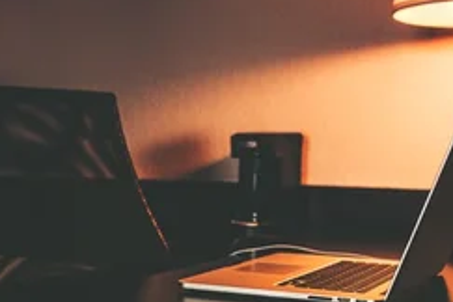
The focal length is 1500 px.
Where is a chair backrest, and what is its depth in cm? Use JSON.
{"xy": [27, 183], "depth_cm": 203.6}
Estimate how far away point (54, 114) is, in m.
2.128
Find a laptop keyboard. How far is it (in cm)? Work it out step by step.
Position in the image: (345, 276)
Endpoints: (280, 282), (394, 273)
Size in pixels = √((394 − 280)² + (282 − 273)²) = 114 px
Real size ≈ 12.6 cm
Depth = focal length × real size / size in pixels = 1500 × 12.6 / 114 = 165.8 cm
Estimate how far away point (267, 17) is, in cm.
254.5
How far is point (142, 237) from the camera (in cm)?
223.3
